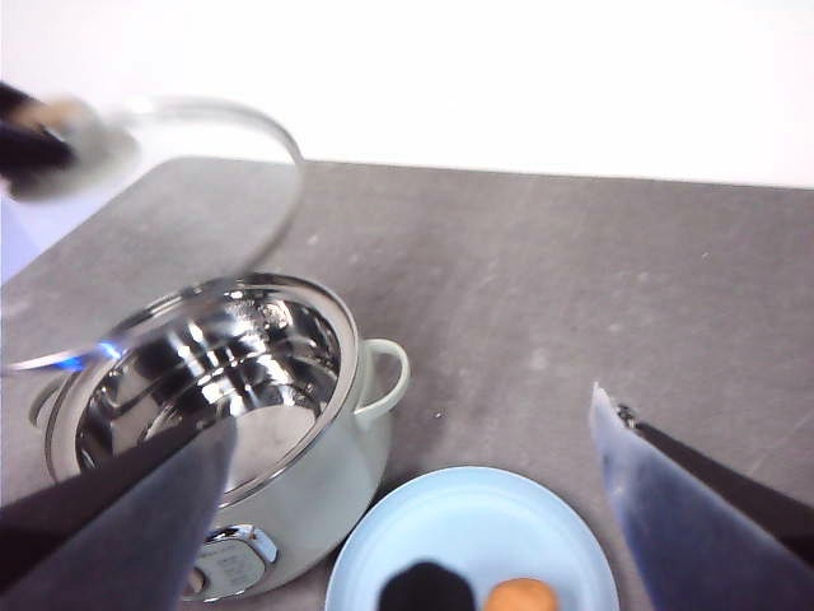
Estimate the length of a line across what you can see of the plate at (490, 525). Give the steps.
True size ~ 18.1 cm
Edge pixels: (349, 539), (595, 539)
Apparent size = 595 - 349 = 246 px
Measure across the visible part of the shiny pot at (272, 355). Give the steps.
True size ~ 24.8 cm
Edge pixels: (128, 321), (351, 526)
Apparent size = sqrt((351 - 128)**2 + (526 - 321)**2) = 303 px
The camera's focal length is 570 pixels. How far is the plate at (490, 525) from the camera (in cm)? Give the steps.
Depth = focal length * true size / apparent size = 570 * 18.1 / 246 = 41.9 cm
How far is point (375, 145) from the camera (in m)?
0.888
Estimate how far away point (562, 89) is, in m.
0.721
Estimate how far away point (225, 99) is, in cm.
93.7
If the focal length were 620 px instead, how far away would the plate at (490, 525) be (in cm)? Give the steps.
Depth = focal length * true size / apparent size = 620 * 18.1 / 246 = 45.6 cm
